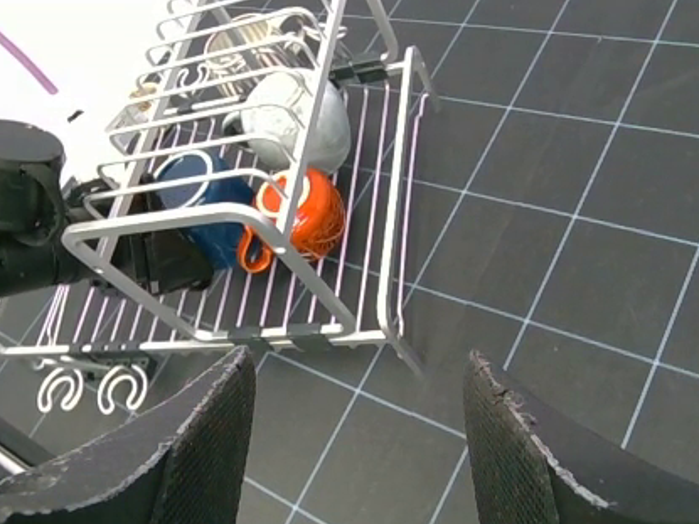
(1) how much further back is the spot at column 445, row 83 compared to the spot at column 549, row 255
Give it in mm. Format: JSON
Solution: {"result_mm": 154}
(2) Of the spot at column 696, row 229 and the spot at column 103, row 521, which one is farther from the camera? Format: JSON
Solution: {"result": "spot at column 696, row 229"}
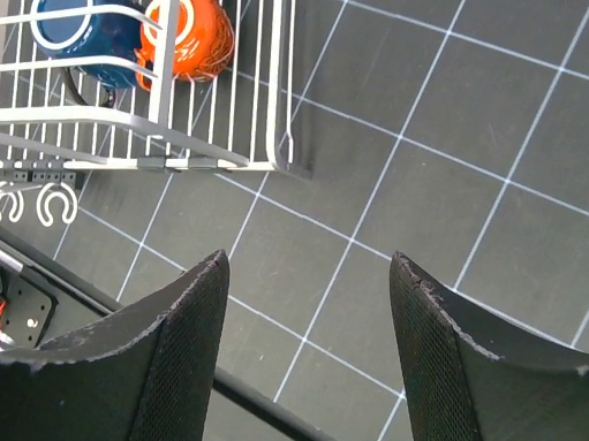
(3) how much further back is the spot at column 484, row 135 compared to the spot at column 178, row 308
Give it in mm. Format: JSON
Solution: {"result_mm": 300}
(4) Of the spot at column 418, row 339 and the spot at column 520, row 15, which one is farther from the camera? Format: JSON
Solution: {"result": "spot at column 520, row 15"}
